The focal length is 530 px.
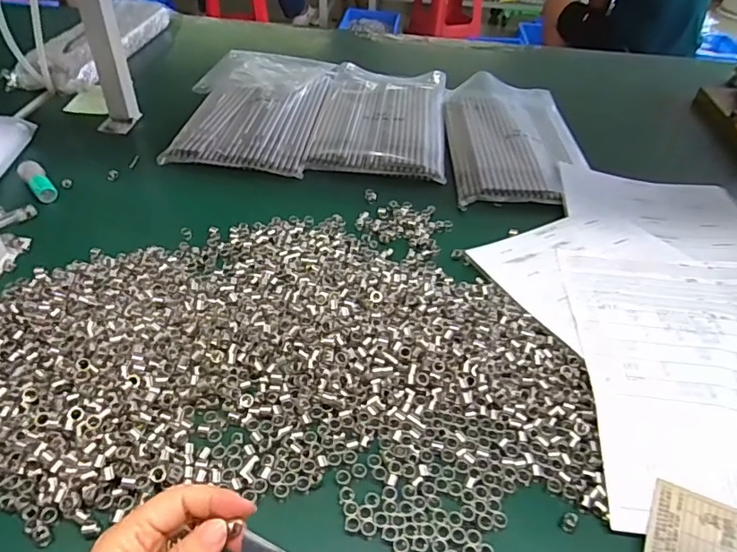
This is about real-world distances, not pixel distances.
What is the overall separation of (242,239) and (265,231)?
2.7cm

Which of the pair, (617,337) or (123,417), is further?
(617,337)

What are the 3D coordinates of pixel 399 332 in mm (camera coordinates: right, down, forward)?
(27, 49, 455)

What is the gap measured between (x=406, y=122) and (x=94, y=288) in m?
0.483

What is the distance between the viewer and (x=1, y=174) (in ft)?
2.081

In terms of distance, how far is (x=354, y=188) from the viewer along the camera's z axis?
663 mm

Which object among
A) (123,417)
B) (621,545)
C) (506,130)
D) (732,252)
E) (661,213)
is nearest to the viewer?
(621,545)

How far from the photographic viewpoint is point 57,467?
0.361 m

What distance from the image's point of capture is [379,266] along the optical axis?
53.4cm

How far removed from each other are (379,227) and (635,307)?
27.3cm

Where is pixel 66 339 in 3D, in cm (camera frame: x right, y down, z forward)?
(-24.7, 5.2, 43.5)

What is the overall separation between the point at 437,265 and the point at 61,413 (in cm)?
35.8

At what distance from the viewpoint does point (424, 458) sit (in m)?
0.386

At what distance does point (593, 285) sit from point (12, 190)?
0.673 metres

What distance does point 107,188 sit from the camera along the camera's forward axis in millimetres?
646

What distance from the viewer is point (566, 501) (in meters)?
0.372

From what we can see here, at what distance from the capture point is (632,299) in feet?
1.655

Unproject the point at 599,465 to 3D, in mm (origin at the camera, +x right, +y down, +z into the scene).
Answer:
(167, 137, 384)

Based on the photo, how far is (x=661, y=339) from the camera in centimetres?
46.6

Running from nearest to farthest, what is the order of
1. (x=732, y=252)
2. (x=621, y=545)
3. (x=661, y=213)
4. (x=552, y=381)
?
(x=621, y=545) < (x=552, y=381) < (x=732, y=252) < (x=661, y=213)

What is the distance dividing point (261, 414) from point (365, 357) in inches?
3.72

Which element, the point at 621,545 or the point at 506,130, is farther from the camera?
the point at 506,130

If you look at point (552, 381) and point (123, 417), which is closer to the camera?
point (123, 417)
